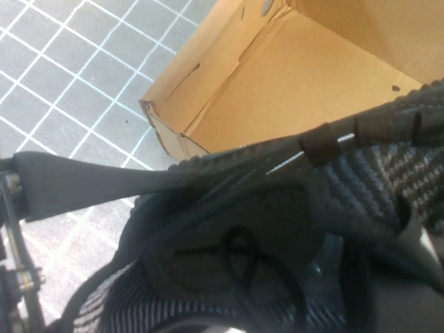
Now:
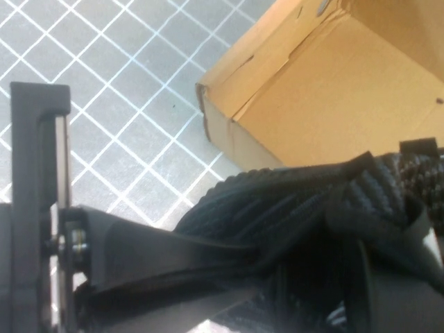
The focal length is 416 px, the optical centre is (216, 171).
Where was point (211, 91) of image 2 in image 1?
[157, 107]
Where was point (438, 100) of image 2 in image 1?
[394, 87]
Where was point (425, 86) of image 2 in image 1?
[379, 75]
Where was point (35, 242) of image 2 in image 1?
moved
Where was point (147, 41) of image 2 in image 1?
[90, 57]
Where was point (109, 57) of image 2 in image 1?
[53, 78]
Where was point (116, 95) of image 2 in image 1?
[64, 117]
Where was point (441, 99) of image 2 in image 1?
[397, 86]
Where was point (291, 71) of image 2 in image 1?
[243, 73]
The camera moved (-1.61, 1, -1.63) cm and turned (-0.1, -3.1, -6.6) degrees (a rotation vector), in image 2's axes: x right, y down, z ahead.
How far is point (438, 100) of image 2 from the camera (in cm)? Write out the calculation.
Same point in image 1: (394, 87)
Lens distortion: small
Corrected for the turn = (394, 87) rotated by (0.1, 3.1, 6.6) degrees = (430, 107)
Disparity in x = 430 − 438 = -8 px, too small to triangulate
Depth ≈ 40.5 cm
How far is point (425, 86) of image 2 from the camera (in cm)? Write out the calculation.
Same point in image 1: (379, 75)
Lens distortion: small
Corrected for the turn = (379, 75) rotated by (0.1, 3.1, 6.6) degrees = (416, 93)
Disparity in x = 416 − 425 = -9 px, too small to triangulate
Depth ≈ 41.0 cm
